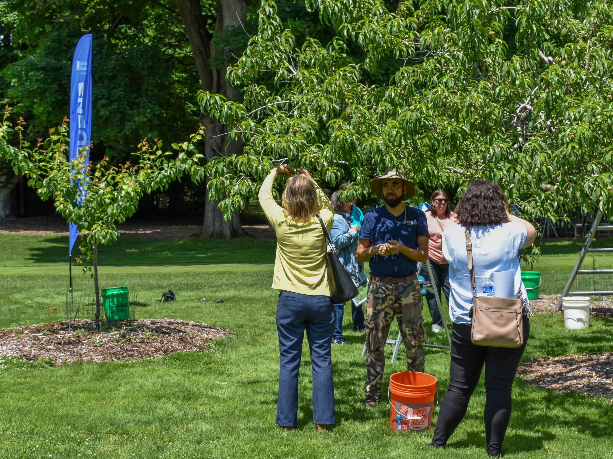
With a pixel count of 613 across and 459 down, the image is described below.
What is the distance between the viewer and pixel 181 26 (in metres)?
28.3

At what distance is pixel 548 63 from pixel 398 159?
1.96 metres

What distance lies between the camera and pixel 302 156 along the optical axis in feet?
17.1

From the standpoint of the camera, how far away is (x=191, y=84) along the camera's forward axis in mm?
30338

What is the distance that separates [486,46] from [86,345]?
5.44 m

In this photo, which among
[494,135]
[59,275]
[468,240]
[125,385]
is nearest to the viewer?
[468,240]

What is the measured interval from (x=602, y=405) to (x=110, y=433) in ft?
13.5

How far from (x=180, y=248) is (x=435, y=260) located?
1729 centimetres

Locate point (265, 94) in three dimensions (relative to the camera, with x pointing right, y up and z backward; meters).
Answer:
(-0.39, 1.30, -6.10)

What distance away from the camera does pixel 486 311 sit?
3.96m

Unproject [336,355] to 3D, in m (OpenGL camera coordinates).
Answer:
(0.34, -1.44, -7.26)

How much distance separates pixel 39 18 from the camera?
24.4 m

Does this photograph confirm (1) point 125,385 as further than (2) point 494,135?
Yes

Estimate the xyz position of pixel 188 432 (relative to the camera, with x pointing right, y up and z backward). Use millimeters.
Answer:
(-909, -1560, -4888)

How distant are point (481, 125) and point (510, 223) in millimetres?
1280

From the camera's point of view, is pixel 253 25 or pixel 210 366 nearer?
pixel 210 366

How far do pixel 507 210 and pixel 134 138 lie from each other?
22.6 metres

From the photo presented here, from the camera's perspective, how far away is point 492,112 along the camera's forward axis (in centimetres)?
494

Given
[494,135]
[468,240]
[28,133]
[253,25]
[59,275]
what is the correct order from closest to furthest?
[468,240] → [494,135] → [59,275] → [253,25] → [28,133]

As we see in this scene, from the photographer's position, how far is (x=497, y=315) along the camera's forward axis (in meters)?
3.94

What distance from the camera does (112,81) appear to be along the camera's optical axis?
22.9 m

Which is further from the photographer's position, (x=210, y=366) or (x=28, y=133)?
(x=28, y=133)

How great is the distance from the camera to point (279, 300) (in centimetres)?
483
